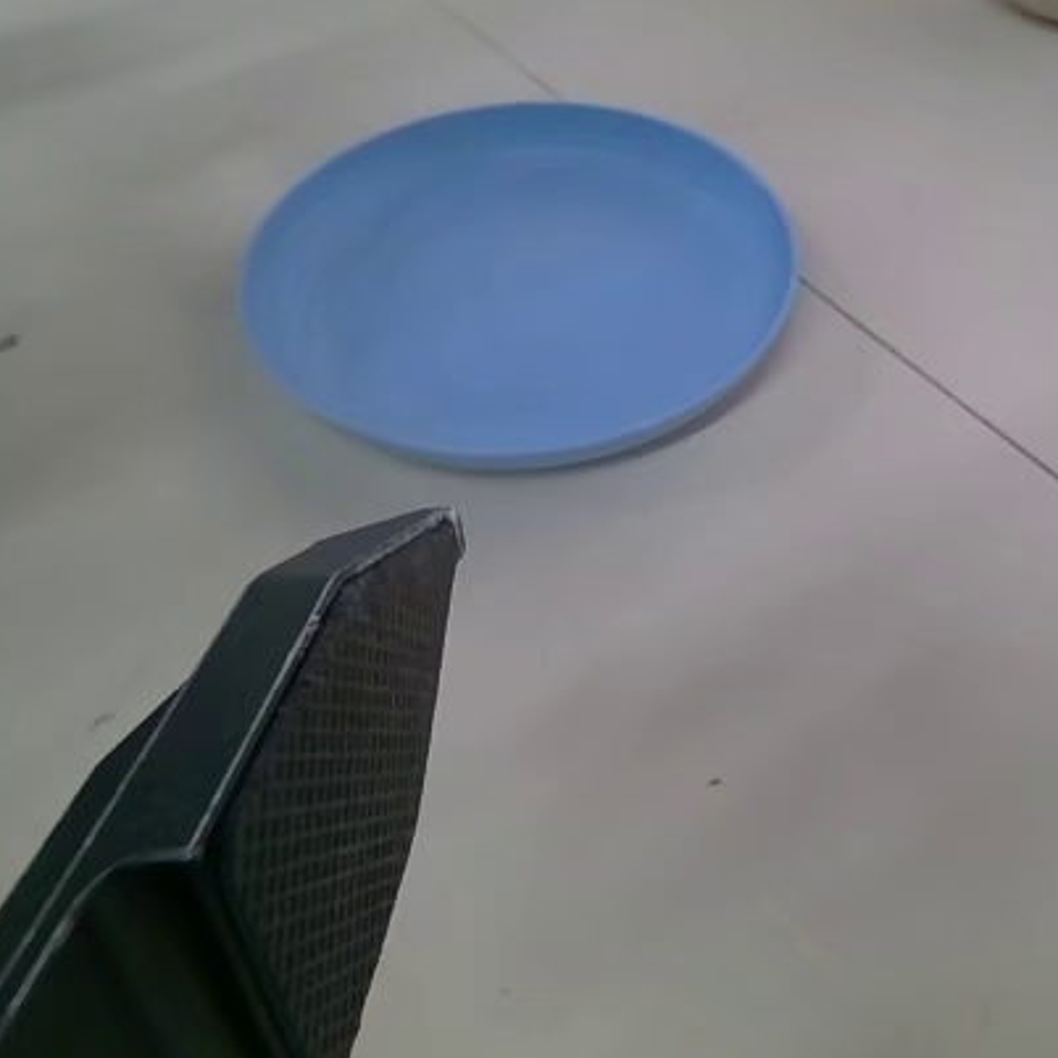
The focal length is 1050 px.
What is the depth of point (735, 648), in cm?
29.7
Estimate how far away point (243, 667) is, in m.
0.068
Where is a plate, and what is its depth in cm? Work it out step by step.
Location: (519, 280)
Opposite edges: (240, 288), (796, 288)
Span in pixels = 796 - 240 = 556 px
Physical span: about 19.4 cm
Depth = focal length * physical span / span in pixels = 1050 * 19.4 / 556 = 36.6 cm
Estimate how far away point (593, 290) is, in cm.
39.3
